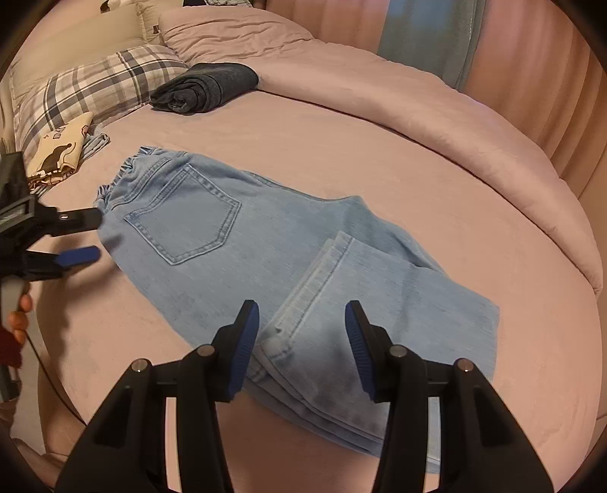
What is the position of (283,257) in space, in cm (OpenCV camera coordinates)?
(-1.8, 0.8, 20.8)

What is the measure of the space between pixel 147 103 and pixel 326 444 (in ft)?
2.48

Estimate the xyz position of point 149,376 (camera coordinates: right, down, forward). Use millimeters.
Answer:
(-54, 45, 61)

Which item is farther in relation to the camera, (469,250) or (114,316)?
(469,250)

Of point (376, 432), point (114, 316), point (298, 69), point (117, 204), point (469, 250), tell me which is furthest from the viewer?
point (298, 69)

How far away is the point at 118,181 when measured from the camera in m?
0.20

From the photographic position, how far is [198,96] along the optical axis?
368mm

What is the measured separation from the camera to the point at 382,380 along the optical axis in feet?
0.22

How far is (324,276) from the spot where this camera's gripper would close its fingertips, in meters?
0.07

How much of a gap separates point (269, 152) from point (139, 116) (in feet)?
1.27

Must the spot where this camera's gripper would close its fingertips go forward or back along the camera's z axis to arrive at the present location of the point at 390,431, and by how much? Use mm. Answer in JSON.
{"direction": "back", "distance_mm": 84}

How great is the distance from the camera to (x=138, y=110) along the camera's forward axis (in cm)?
42.4

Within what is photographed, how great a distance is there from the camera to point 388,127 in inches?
17.08

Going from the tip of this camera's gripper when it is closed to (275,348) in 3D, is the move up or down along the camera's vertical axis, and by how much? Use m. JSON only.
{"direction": "down", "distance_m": 0.033}

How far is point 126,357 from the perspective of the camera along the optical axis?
0.13 meters

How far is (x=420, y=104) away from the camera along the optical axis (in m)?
0.39

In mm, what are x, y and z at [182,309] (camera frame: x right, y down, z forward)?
(-97, 49, 167)

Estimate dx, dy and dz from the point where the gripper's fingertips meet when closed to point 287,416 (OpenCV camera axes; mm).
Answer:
(-12, 80, 3)

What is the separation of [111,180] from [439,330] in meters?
0.45

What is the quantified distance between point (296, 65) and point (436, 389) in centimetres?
64.7

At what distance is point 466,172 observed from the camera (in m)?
0.39

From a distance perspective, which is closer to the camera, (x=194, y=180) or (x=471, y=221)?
(x=194, y=180)

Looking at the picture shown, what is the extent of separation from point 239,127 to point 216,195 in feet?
0.66

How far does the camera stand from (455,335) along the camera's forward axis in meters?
0.17

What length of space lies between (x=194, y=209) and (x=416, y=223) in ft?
0.84

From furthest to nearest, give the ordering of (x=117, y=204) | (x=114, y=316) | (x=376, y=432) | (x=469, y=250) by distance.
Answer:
(x=469, y=250) > (x=117, y=204) > (x=114, y=316) > (x=376, y=432)

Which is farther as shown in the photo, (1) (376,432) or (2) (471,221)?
(2) (471,221)
